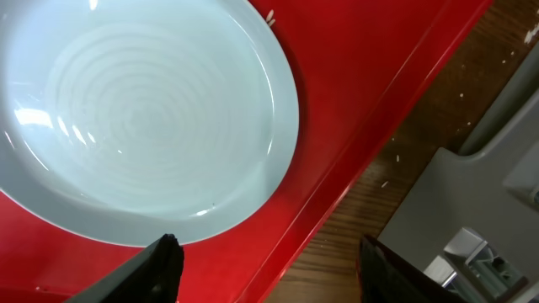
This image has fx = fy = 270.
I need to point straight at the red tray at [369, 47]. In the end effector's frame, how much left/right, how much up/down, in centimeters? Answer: right 6.4 cm and up 5.6 cm
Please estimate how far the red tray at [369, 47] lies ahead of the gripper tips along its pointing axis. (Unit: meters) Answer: 0.115 m
